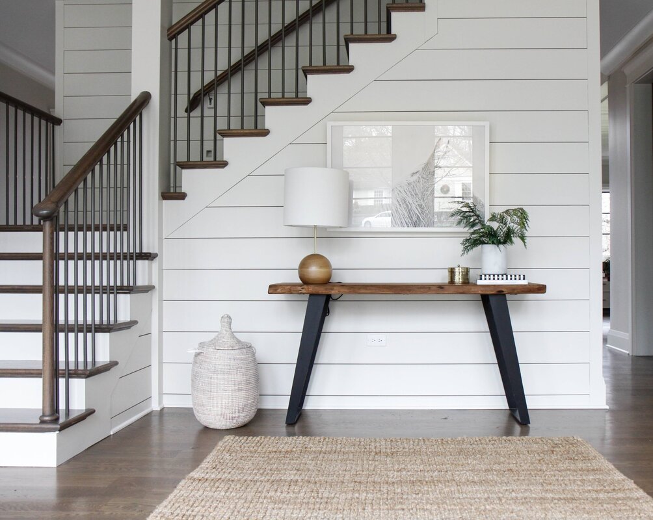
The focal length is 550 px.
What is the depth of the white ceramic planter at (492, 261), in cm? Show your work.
Opposite edges: (494, 244), (494, 274)
Real size ≈ 17.2 cm
Size in pixels = 274 - 244 = 30 px
Distance = focal length × real size / size in pixels = 550 × 17.2 / 30 = 315.3 cm
